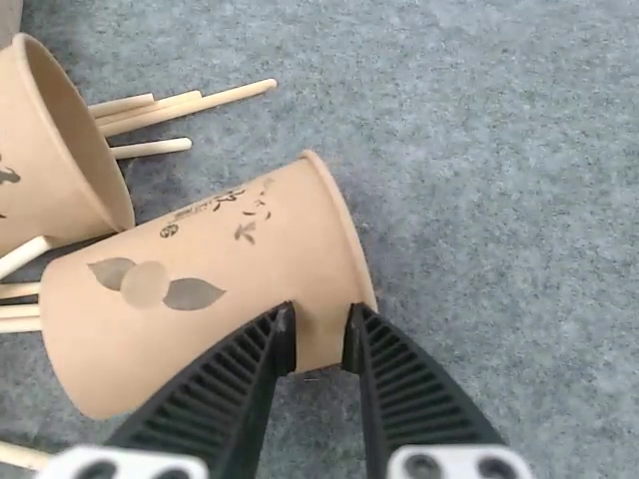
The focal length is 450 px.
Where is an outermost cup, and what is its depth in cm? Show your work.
Pixel: (199, 289)
Edges: (55, 372), (358, 241)
Span in the image = √((358 − 55)² + (372 − 241)²) = 330 px
Real span ≈ 10.2 cm
Depth = focal length × real span / span in the image = 450 × 10.2 / 330 = 13.9 cm
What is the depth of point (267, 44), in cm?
26.5
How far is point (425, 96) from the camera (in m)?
0.255
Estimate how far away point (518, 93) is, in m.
0.261
